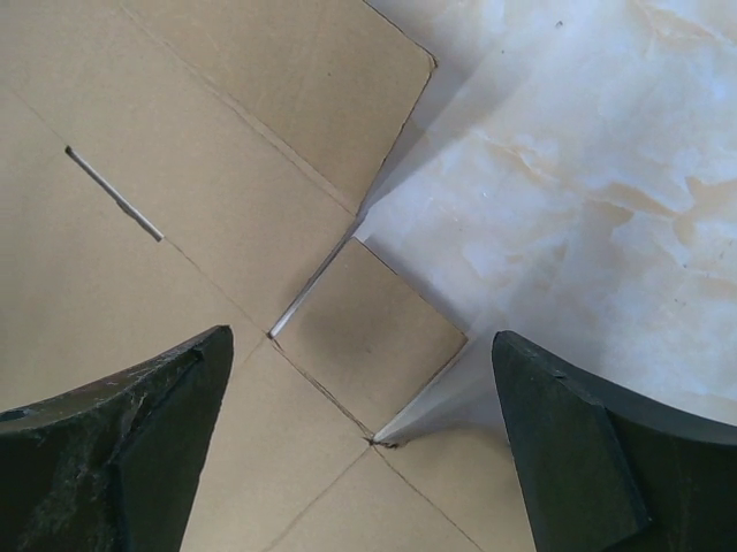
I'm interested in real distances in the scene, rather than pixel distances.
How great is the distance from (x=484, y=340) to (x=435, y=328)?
17 millimetres

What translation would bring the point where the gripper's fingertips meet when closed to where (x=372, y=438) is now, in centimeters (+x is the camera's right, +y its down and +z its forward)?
(0.5, 4.2, 2.7)

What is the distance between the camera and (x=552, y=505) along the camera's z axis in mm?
102

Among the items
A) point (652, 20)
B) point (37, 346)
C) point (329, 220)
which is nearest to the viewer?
point (652, 20)

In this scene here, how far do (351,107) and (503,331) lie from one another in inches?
3.58

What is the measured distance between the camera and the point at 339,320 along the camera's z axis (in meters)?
0.170

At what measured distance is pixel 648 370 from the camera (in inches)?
5.62

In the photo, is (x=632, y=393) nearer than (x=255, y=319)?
Yes

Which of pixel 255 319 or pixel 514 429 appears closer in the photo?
pixel 514 429

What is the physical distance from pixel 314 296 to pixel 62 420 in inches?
4.13

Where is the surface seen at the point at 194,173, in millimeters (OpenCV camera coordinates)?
(-68, -42, 176)

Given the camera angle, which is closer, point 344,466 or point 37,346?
point 344,466

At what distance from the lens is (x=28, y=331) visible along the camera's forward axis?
8.66 inches

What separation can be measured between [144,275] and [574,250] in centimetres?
16.9

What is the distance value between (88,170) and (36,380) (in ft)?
0.373

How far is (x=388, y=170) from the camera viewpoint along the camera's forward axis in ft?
0.507

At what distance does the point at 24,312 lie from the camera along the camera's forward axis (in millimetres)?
218

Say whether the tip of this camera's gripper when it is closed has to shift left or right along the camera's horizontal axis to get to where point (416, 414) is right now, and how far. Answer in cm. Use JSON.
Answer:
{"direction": "right", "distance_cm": 2.2}

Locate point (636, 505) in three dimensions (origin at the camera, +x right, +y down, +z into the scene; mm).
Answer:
(43, 36, 71)

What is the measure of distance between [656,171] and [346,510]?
6.59 inches

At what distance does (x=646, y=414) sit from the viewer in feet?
0.258

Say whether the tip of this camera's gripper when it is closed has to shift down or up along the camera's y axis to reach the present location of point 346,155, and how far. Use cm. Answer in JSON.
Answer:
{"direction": "up", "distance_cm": 6.3}

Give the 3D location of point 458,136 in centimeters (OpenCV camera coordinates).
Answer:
(2.9, -4.6, 14.6)

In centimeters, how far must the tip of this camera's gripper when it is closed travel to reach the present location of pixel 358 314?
2.0

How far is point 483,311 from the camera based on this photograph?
6.07 inches

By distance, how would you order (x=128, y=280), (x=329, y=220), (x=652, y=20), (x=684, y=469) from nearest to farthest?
(x=684, y=469)
(x=652, y=20)
(x=329, y=220)
(x=128, y=280)

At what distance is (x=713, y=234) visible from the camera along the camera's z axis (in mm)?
131
